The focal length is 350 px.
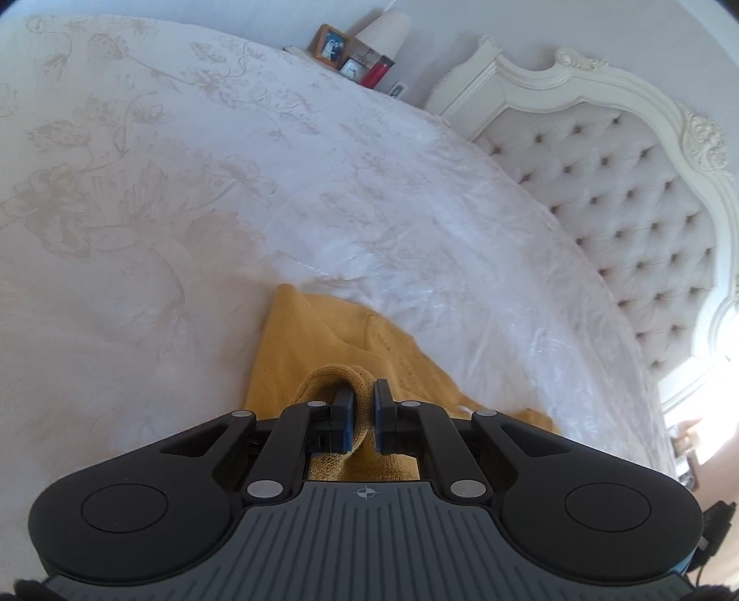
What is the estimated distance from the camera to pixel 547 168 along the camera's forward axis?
1078mm

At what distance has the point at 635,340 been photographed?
94.1cm

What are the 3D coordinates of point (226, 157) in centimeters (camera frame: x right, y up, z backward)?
(-12.3, 13.3, -26.4)

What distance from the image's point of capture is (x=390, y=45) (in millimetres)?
1132

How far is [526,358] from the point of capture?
1.443 ft

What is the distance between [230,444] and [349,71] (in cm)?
147.4

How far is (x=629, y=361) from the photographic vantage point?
2.628 feet

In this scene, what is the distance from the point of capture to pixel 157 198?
0.641ft

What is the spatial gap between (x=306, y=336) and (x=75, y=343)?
0.436ft

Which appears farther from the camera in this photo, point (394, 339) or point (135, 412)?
point (394, 339)

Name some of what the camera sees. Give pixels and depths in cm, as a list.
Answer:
- tufted cream headboard (623, 208): 96.9 cm
- white floral bedspread (161, 193): 19.9 cm
- mustard-yellow knitted garment (319, 342): 20.9 cm

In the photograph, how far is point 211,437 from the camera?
0.081m

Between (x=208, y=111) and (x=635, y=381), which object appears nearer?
(x=208, y=111)

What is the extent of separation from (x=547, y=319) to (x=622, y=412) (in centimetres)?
37.7

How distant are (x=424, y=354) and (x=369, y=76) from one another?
1.240 m

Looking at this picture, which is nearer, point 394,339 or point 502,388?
point 394,339

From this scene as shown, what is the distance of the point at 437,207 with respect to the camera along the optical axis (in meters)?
0.546

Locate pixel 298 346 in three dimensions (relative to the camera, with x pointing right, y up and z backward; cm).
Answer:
(-3.9, -2.2, -19.7)
